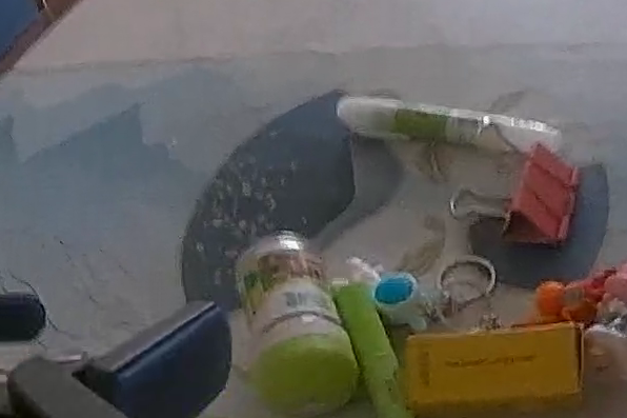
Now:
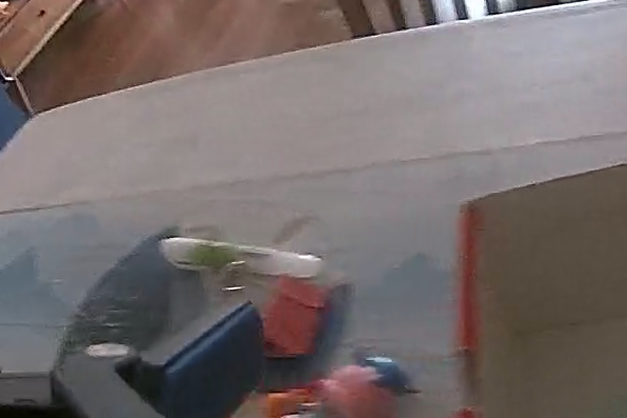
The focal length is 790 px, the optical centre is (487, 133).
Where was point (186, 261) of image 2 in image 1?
[372, 127]
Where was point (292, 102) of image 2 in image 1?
out of view
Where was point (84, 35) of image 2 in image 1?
out of view
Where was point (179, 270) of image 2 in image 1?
[357, 138]
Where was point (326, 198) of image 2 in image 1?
[544, 73]
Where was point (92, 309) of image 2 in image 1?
[232, 177]
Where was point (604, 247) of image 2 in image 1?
out of view
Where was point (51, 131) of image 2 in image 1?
out of view
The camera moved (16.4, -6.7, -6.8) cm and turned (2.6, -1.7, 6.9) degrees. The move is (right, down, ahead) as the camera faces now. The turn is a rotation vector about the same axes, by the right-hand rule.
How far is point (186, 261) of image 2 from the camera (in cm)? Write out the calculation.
Same point in image 1: (372, 127)
Lens distortion: too large to triangulate
Estimated depth ≈ 53.5 cm
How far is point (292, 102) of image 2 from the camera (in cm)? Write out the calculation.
Same point in image 1: out of view, so can't triangulate
Estimated depth ≈ 67.6 cm
